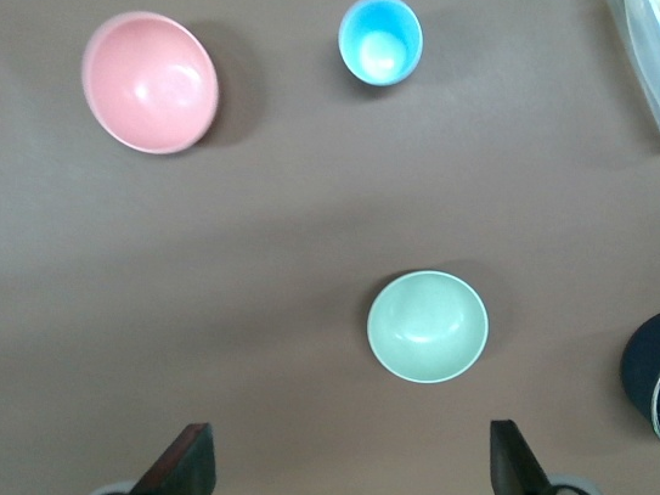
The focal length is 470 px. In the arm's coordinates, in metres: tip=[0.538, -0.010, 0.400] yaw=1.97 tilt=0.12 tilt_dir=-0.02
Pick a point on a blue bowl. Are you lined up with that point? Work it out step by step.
Blue bowl: at (379, 32)
Spot straight below the gripper: (388, 229)
Error right in the image ≈ -0.007 m
Error up in the image ≈ 0.216 m
Image right, in the arm's axes = (cos(yaw), sin(yaw)) = (cos(1.97), sin(1.97)) = (-0.389, 0.921)
Image up, in the arm's axes = (-sin(yaw), cos(yaw)) = (-0.921, -0.389)
Move = error right × image right + error up × image up = -0.007 × (-0.389, 0.921) + 0.216 × (-0.921, -0.389) = (-0.196, -0.090) m
Goal = tip + move = (0.538, -0.010) + (-0.196, -0.090) = (0.342, -0.100) m
Length of the move = √((-0.196)² + (-0.090)²) = 0.216 m
Lined up (within 0.02 m)? 0.216 ≥ 0.02, so no
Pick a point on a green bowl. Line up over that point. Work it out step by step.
Green bowl: at (428, 326)
Spot straight below the gripper: (388, 229)
Error right in the image ≈ 0.048 m
Error up in the image ≈ -0.121 m
Image right, in the arm's axes = (cos(yaw), sin(yaw)) = (cos(1.97), sin(1.97)) = (-0.389, 0.921)
Image up, in the arm's axes = (-sin(yaw), cos(yaw)) = (-0.921, -0.389)
Move = error right × image right + error up × image up = 0.048 × (-0.389, 0.921) + (-0.121) × (-0.921, -0.389) = (0.093, 0.091) m
Goal = tip + move = (0.538, -0.010) + (0.093, 0.091) = (0.631, 0.081) m
Length of the move = √(0.093² + 0.091²) = 0.130 m
Lined up before the move (within 0.02 m)? 0.130 ≥ 0.02, so no
